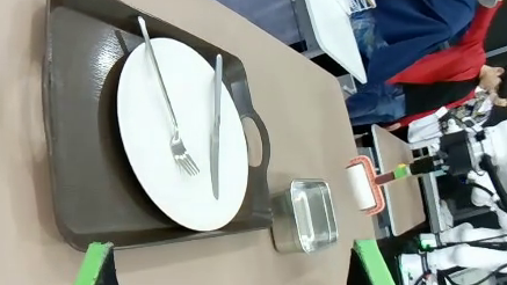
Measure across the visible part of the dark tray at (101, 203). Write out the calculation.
Real span ≈ 27.9 cm
Opposite edges: (144, 13), (168, 241)
Span in pixels = sqrt((168 - 144)^2 + (241 - 13)^2) = 229 px
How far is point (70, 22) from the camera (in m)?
0.435
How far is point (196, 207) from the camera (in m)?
0.518
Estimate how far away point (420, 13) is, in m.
1.776
